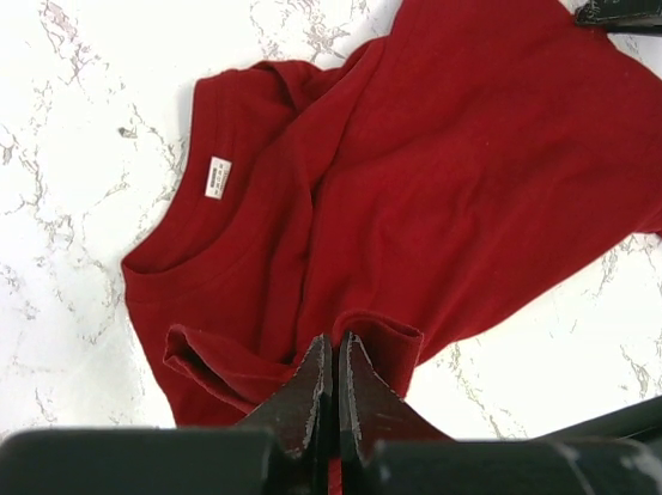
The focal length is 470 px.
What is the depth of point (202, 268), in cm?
30.4
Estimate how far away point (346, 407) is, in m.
0.09
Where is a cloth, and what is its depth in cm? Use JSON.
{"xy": [419, 185], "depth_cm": 33.7}
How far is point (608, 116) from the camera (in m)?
0.38
